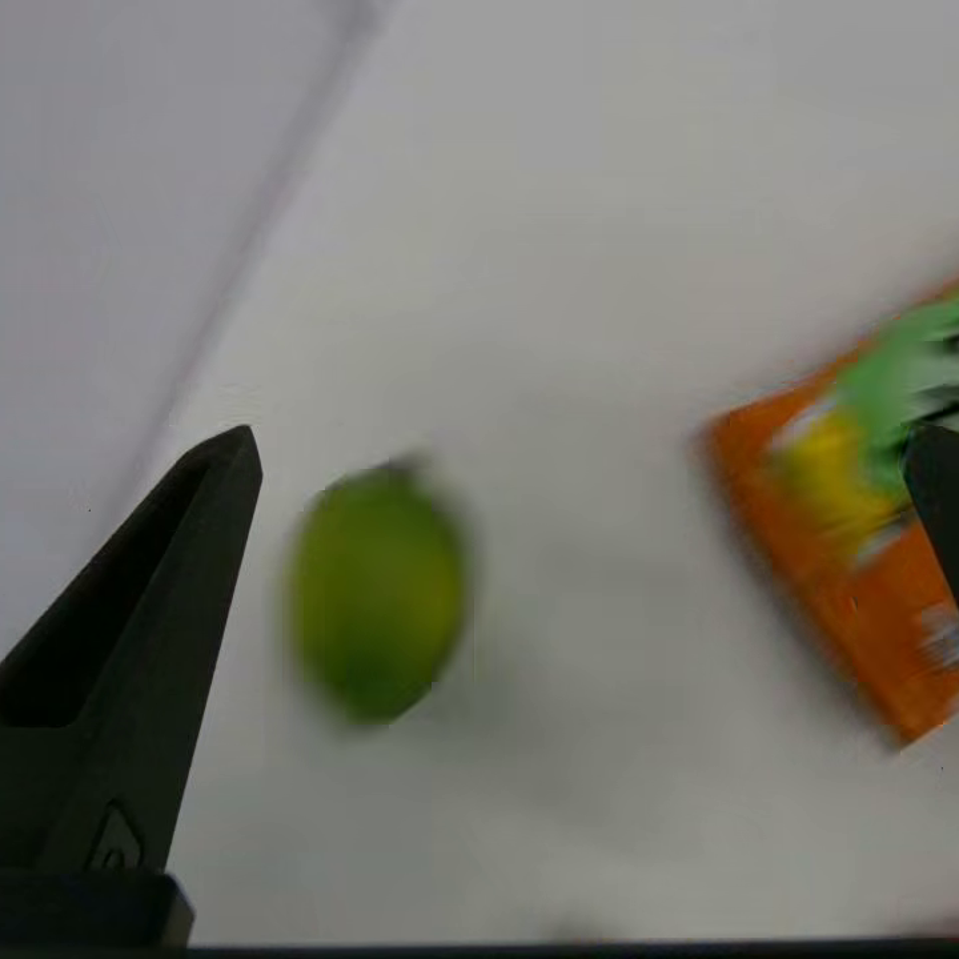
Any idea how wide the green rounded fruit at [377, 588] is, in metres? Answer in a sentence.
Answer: The width across the green rounded fruit at [377, 588] works out to 0.057 metres.
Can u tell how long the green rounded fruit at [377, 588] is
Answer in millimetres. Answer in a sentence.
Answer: Judging from the image, the green rounded fruit at [377, 588] is about 85 millimetres long.
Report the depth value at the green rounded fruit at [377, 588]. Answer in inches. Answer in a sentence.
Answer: From the viewpoint of this photo, the green rounded fruit at [377, 588] is 10.7 inches away.
